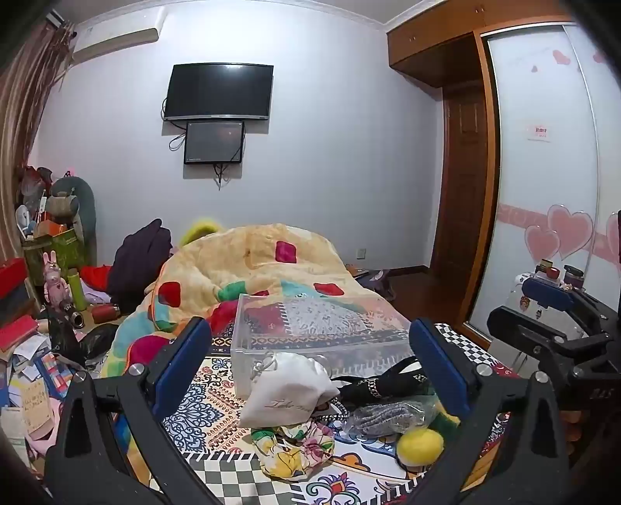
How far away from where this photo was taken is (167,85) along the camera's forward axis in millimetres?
1124

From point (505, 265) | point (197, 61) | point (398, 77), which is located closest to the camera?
point (505, 265)

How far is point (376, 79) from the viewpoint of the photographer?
5.320 ft

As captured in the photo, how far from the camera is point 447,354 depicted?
7.2 centimetres

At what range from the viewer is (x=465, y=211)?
181.2cm

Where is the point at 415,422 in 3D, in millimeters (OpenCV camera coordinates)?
(98, 161, 166)

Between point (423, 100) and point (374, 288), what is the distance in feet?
6.223

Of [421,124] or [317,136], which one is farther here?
[421,124]

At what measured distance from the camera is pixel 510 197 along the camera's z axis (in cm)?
93.8

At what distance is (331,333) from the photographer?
1.458 feet

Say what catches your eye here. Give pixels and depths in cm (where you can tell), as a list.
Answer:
- white drawstring pouch (288,392): 19.2 cm
- yellow ball (419,446)
- bunched yellow blanket (255,264): 82.6 cm
- floral cloth (293,448): 16.5 cm
- clear plastic box (310,330)

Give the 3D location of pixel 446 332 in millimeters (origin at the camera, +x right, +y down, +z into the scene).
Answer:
(287, 174, 428)

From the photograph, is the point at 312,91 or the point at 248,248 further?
the point at 312,91

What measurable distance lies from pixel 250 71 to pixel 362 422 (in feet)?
5.934

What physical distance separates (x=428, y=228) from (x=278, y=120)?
1787mm

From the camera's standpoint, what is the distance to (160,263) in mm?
763

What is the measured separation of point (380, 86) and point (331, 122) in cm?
65.0

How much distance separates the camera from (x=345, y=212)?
1.884 m
